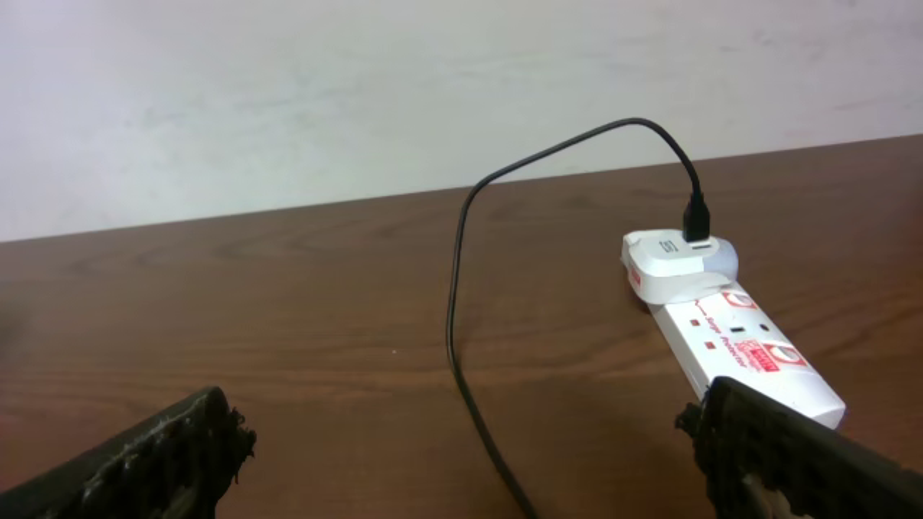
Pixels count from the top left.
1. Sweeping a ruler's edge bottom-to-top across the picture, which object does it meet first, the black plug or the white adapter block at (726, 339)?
the white adapter block
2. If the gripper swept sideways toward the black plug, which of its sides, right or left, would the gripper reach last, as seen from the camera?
right
